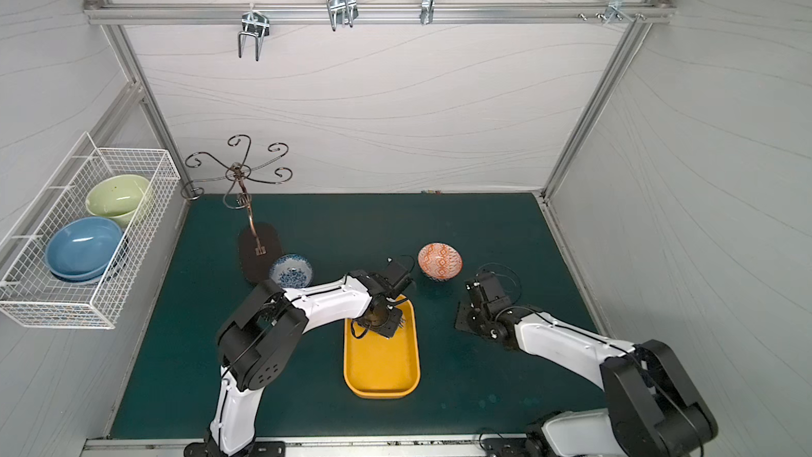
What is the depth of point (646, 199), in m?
0.86
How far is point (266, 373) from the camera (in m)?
0.50
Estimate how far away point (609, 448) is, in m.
0.52
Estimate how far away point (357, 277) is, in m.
0.69
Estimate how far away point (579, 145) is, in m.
1.10
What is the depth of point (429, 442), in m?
0.79
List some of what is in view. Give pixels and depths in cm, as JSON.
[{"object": "red white patterned bowl", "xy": [440, 260], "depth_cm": 105.9}, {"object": "metal mug tree stand", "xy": [239, 174], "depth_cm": 83.9}]
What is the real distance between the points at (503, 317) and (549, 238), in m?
0.58
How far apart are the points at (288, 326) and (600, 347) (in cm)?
42.2
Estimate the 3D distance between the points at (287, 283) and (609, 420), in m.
0.74
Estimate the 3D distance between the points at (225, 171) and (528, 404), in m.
0.84
